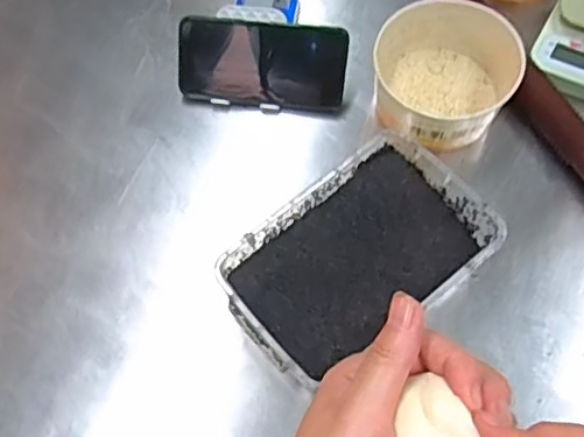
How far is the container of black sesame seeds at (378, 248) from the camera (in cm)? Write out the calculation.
Edges: (250, 338), (463, 182)
Physical size across the view ≈ 22.3 cm
Apparent size = √((463 - 250)² + (338 - 182)²) = 264 px
Focal length ≈ 660 px
Distance from the camera = focal length × physical size / apparent size = 660 × 22.3 / 264 = 55.8 cm
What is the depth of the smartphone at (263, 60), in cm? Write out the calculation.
Edges: (177, 57), (346, 71)
Physical size across the view ≈ 16.4 cm
Apparent size = √((346 - 177)² + (71 - 57)²) = 170 px
Distance from the camera = focal length × physical size / apparent size = 660 × 16.4 / 170 = 63.7 cm
